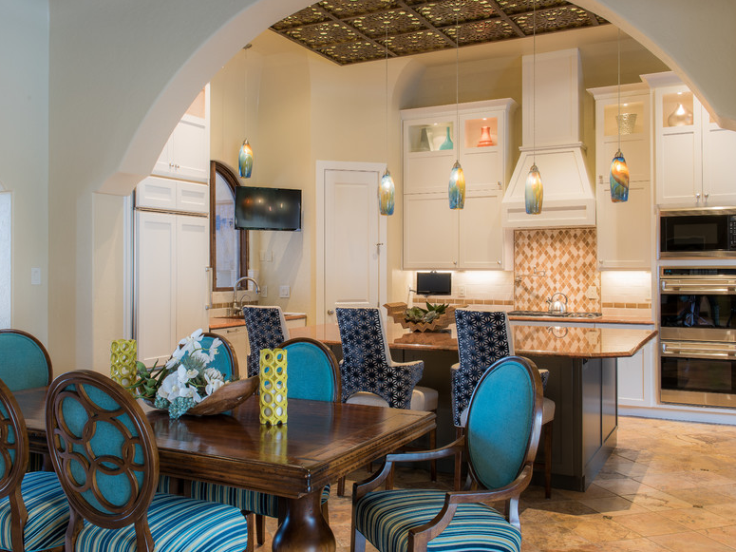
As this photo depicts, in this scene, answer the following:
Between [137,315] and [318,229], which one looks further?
[318,229]

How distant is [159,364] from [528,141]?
158 inches

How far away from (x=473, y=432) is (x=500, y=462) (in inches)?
6.5

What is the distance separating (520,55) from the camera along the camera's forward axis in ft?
24.5

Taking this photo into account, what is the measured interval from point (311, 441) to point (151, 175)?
3.25 m

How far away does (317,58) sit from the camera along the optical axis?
7079mm

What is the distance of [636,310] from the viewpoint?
22.9 ft

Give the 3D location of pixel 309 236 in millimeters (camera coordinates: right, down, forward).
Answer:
(-569, -385, 7141)

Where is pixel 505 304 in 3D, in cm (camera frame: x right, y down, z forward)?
(138, 29, 756)

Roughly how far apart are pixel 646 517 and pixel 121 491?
283cm

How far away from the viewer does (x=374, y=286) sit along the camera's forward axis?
24.3ft

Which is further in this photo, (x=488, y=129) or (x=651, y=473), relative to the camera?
(x=488, y=129)

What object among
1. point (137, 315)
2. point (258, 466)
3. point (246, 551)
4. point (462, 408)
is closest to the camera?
point (258, 466)

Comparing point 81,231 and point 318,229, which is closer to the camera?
point 81,231

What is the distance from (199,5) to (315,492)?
9.11 ft

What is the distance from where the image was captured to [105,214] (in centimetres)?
442

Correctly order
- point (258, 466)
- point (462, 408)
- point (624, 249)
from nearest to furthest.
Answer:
point (258, 466) < point (462, 408) < point (624, 249)

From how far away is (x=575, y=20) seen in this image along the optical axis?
6.02 metres

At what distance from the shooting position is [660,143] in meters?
6.35

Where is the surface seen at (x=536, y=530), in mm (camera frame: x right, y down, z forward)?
(805, 1222, 3630)

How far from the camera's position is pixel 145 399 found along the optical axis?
274cm

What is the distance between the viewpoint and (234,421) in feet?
8.80

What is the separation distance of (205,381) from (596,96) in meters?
5.37
